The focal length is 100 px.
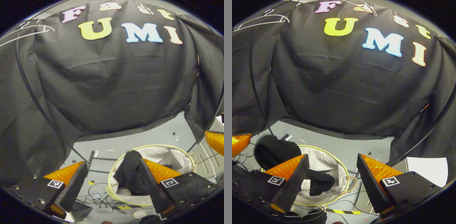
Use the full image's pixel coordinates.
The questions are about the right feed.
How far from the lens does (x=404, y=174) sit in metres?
0.070

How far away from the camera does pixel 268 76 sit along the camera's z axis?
0.731 metres

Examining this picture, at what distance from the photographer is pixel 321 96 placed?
34.67 inches

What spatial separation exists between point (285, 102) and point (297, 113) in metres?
0.189

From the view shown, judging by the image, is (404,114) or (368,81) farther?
(404,114)

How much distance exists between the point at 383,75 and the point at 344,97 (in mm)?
423

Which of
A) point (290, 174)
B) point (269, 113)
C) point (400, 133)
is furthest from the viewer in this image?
point (400, 133)

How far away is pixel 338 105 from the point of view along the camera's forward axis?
936mm

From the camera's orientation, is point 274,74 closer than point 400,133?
Yes

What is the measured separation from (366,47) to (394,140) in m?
1.248

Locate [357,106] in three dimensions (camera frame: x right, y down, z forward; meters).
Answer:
(0.133, -0.056, 0.944)

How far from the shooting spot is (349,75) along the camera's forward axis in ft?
2.537

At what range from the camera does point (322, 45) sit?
63.2cm

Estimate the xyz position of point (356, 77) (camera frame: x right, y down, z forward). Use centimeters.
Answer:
(10.7, -32.7, 78.2)

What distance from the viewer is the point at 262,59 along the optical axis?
0.575 meters

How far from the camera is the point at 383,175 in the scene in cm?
8.4

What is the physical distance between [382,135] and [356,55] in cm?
107.8
